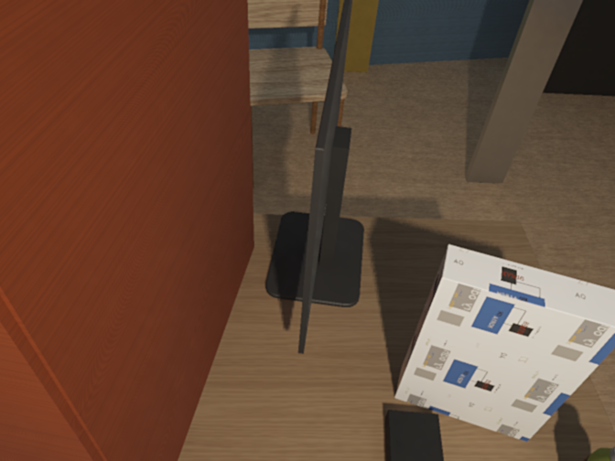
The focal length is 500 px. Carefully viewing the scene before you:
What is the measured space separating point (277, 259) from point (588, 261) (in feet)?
5.49

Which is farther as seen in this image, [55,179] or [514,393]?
[514,393]

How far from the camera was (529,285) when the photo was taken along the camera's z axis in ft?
1.82

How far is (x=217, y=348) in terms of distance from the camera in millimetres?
804

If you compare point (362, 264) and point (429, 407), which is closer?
point (429, 407)

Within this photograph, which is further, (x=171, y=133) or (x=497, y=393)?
(x=497, y=393)

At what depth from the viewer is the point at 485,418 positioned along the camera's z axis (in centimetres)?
72.1

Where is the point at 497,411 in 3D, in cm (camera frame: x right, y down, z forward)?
(26.7, 25.4, 69.9)

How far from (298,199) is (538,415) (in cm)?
164.1

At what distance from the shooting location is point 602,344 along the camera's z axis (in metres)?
0.55

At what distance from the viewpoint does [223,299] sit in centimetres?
78.9

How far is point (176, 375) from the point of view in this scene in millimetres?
610

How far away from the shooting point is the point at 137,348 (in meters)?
0.47

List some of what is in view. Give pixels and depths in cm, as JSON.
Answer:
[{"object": "monitor", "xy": [293, 226], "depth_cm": 99.8}, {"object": "box", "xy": [507, 342], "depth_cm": 59.4}]

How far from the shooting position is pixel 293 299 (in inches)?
34.58

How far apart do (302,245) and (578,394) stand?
0.53 m

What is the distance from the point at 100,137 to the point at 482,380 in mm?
556

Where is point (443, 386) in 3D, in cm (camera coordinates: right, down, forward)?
(19.1, 22.0, 70.1)
